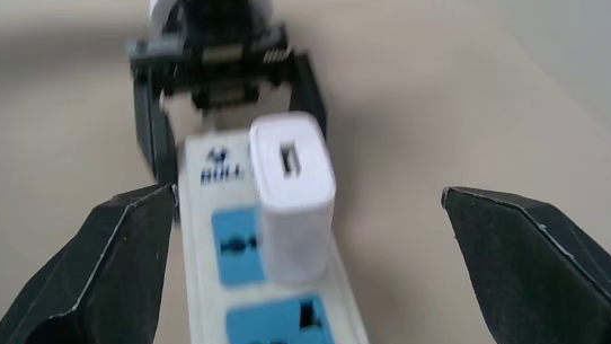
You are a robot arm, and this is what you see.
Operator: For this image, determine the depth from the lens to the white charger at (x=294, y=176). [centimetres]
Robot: 14.6 centimetres
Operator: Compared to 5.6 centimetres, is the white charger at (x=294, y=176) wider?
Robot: no
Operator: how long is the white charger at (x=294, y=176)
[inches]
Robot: 2.4 inches
